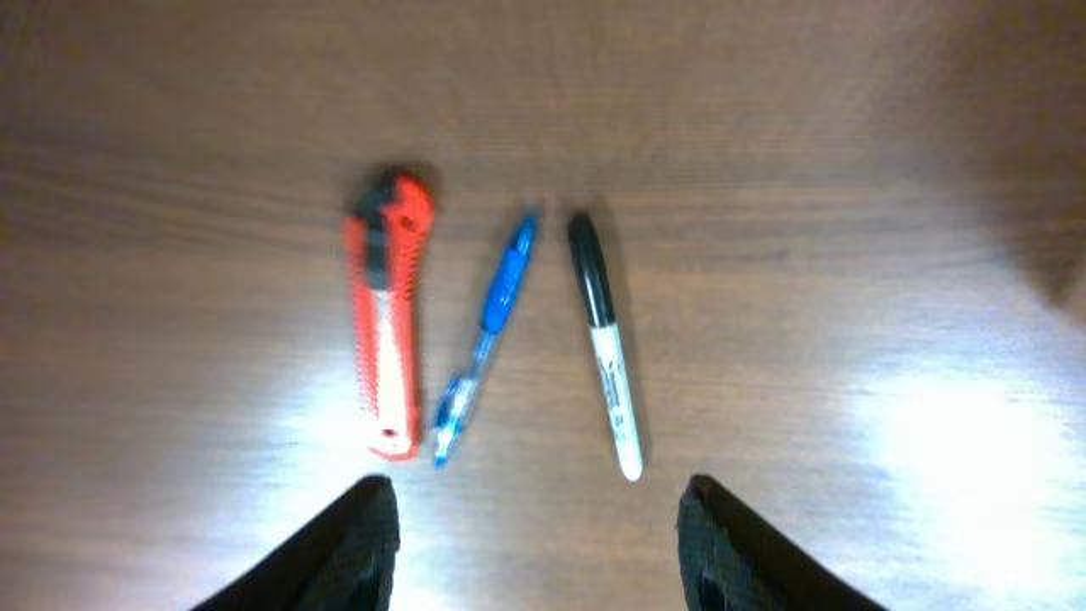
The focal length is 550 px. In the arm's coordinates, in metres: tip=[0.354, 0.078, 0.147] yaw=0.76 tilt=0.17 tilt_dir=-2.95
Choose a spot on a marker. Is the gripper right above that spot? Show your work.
Marker: at (586, 252)
Where the gripper would land: (593, 260)
Gap right in the picture ≈ -0.004 m
Gap up in the picture ≈ 0.003 m
Picture right, in the arm's axes = (cos(yaw), sin(yaw)) = (cos(0.76), sin(0.76)) = (0.725, 0.689)
Picture up, in the arm's axes = (-sin(yaw), cos(yaw)) = (-0.689, 0.725)
Move = gap right * picture right + gap up * picture up = -0.004 * (0.725, 0.689) + 0.003 * (-0.689, 0.725) = (-0.005, -0.001) m
Target = tip + move = (0.354, 0.078) + (-0.005, -0.001) = (0.349, 0.077) m
Distance to move = sqrt((-0.005)^2 + (-0.001)^2) = 0.005 m
Lined up (within 0.02 m)? 0.005 < 0.02, so yes
